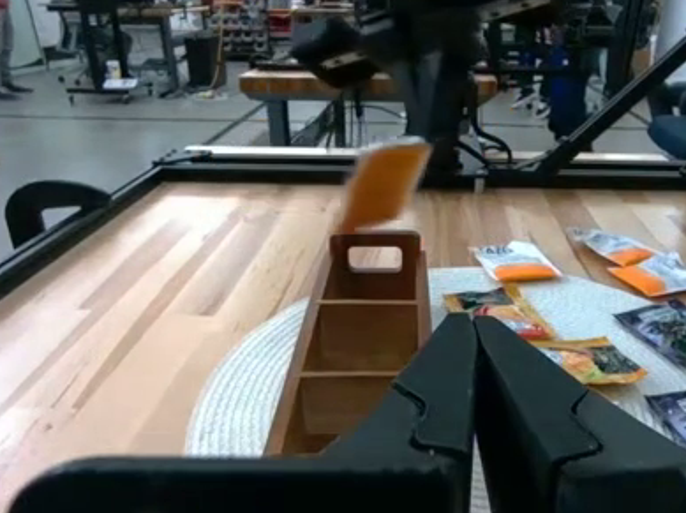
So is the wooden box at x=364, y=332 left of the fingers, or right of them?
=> Left.
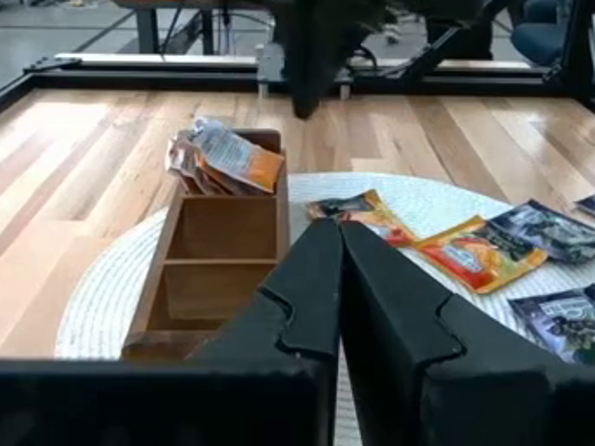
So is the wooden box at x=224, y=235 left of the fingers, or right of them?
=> Left.
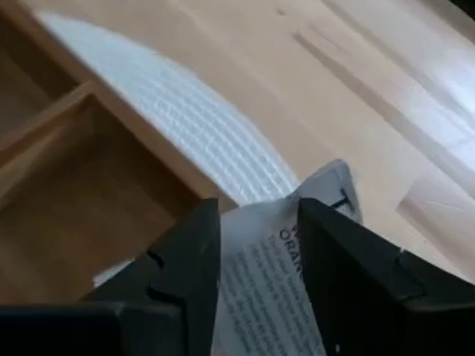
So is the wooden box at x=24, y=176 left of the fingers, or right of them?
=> Left.
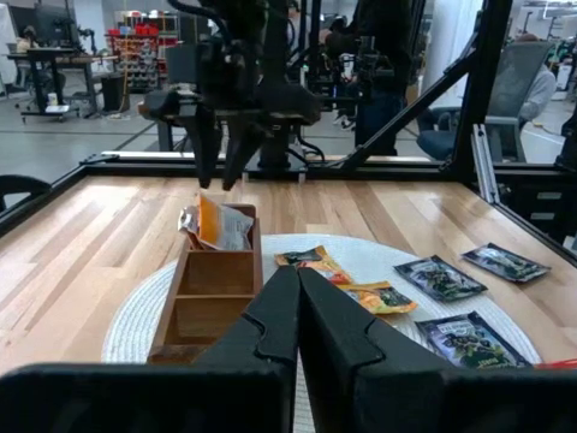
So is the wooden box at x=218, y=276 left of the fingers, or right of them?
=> Left.
